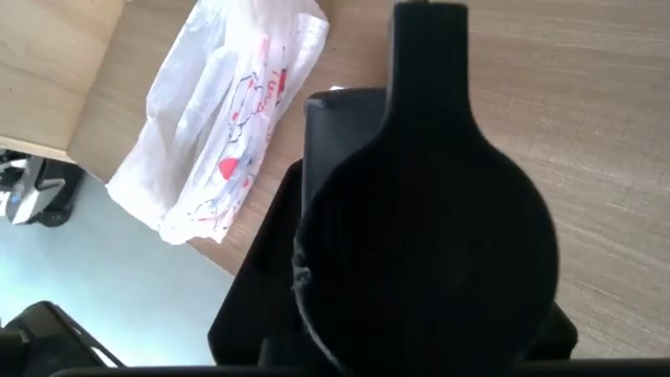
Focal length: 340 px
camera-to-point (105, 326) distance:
153.5 centimeters
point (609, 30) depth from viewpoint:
30.1 centimeters
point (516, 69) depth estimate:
32.8 centimeters
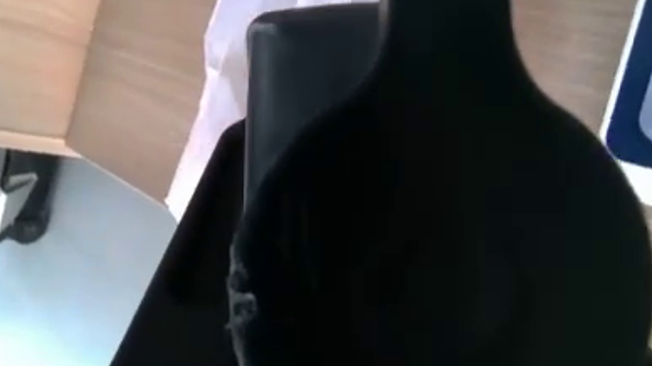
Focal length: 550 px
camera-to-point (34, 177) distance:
182.2 centimeters
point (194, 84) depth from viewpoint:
52.1 centimeters
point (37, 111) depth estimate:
62.2 centimeters
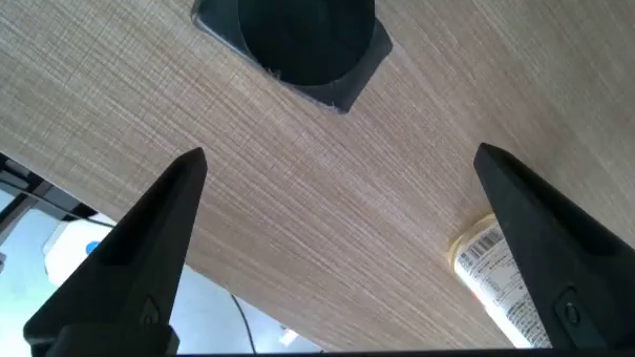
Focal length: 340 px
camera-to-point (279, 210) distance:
23.0 centimeters
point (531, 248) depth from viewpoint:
9.2 centimeters
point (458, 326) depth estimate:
29.0 centimeters
